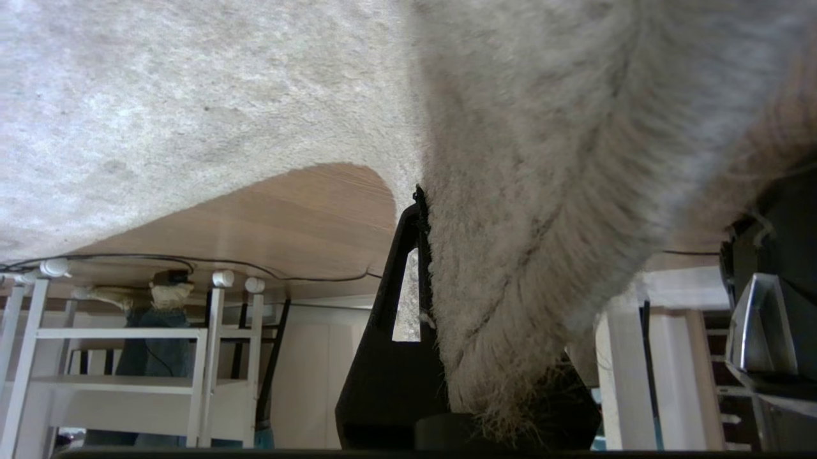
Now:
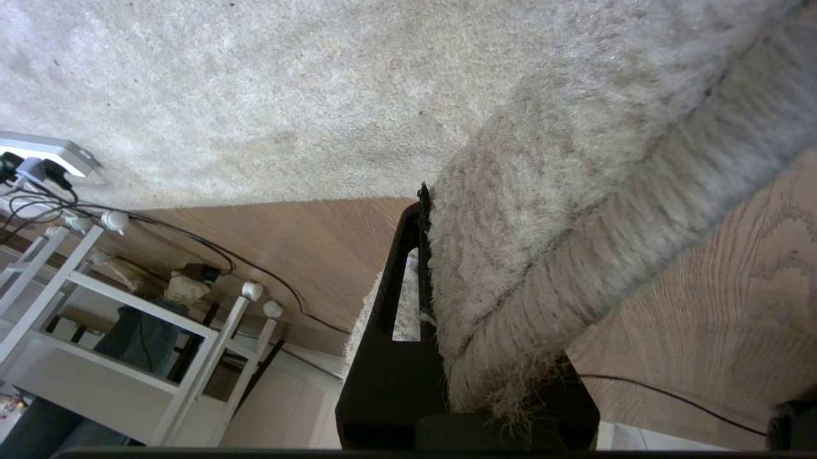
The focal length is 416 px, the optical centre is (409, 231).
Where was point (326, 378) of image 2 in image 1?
[348, 313]
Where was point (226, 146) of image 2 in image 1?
[74, 187]
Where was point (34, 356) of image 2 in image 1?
[64, 400]
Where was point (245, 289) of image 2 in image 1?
[216, 280]
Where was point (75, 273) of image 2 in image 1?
[42, 330]
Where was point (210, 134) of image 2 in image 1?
[49, 183]
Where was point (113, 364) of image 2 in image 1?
[129, 387]
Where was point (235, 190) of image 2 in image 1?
[124, 217]
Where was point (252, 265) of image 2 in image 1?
[210, 260]
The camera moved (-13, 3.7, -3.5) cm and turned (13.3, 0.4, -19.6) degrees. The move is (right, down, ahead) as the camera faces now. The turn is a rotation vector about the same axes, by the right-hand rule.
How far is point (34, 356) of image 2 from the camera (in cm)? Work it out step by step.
In image 1: (64, 400)
Lens distortion: too large to triangulate
Depth ≈ 102.7 cm
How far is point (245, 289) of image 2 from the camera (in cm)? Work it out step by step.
In image 1: (216, 280)
Lens distortion: small
Without the rotation = (216, 280) rotated by (-13.3, -0.4, 19.6) degrees = (183, 308)
Parallax in x = 183 - 245 = -62 px
Pixels from centre = 183 - 409 = -226 px
Depth = (focal length · move right - pixels from centre · move ahead) / parallax = (416 · (-13) - (-226) · (-3.5)) / (-62) = (-5408 - 791) / (-62) = -6199 / (-62) = 100.0 cm
